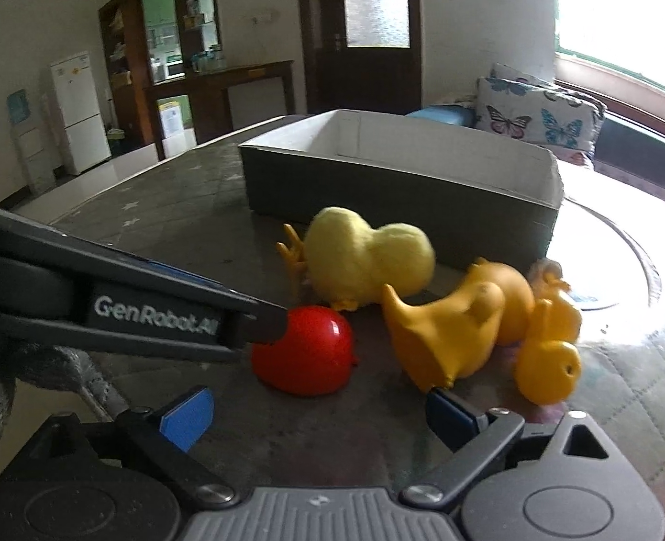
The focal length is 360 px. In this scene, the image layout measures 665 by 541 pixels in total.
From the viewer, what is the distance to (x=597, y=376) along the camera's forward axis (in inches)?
6.81

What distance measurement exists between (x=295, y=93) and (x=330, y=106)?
28.5 centimetres

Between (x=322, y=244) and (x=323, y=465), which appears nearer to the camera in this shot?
(x=323, y=465)

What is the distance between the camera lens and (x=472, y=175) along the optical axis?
1.304ft

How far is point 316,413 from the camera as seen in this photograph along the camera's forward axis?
17.1 centimetres

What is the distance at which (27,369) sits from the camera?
0.235 feet

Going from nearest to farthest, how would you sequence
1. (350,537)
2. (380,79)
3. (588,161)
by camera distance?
(350,537)
(588,161)
(380,79)

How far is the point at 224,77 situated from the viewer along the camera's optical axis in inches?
77.57

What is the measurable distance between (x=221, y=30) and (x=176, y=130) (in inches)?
65.11

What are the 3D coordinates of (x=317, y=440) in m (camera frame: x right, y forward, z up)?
(-0.007, 0.158, -0.082)

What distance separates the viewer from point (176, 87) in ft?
6.879

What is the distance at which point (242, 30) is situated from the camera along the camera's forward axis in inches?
90.62

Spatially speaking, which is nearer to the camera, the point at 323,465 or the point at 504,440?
the point at 504,440

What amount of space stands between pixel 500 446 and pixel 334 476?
3.87 inches

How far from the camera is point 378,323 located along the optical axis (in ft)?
0.728

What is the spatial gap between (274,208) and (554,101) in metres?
1.598

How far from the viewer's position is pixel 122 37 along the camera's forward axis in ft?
10.009

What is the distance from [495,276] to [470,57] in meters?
2.029

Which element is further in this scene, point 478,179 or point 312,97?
point 312,97

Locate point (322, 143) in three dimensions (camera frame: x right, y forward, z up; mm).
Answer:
(-12, 440, 164)

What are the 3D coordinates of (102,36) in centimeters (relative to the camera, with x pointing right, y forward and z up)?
(-280.2, 302.2, 305.0)

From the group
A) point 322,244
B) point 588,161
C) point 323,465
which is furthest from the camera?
point 588,161

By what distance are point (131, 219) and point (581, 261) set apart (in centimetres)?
49.0
